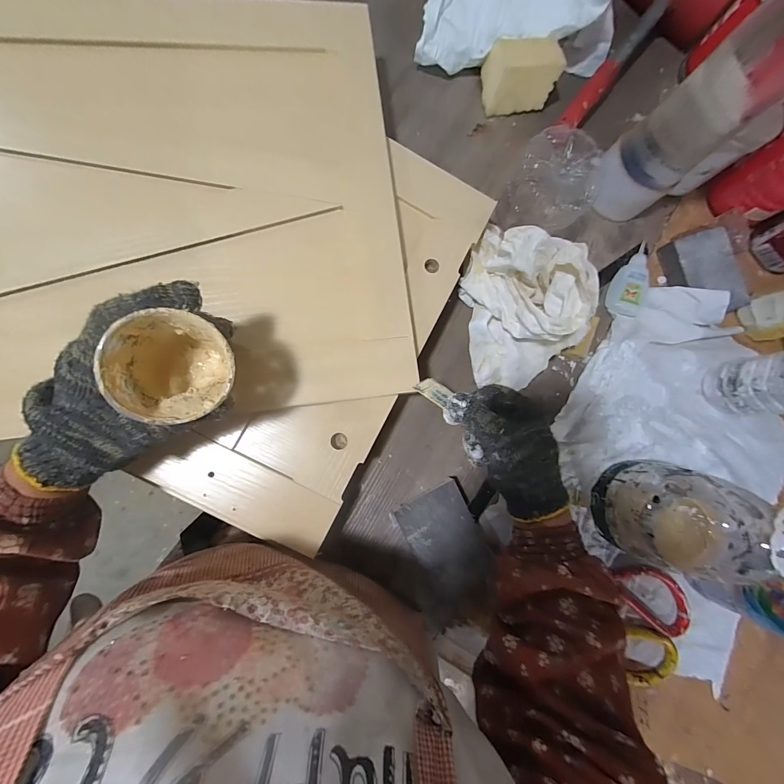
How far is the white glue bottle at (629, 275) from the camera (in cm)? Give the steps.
Edges: (644, 243), (611, 315)
True size: about 9.4 cm
Size in the image = sqrt((644 - 611)^2 + (315 - 243)^2) = 79 px
Focal length: about 340 px
Distance = focal length * true size / size in the image = 340 * 9.4 / 79 = 40.5 cm
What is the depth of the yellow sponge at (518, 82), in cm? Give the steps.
Edges: (480, 71), (564, 71)
True size: about 9.7 cm
Size in the image = 564 - 480 = 84 px
Distance = focal length * true size / size in the image = 340 * 9.7 / 84 = 39.3 cm
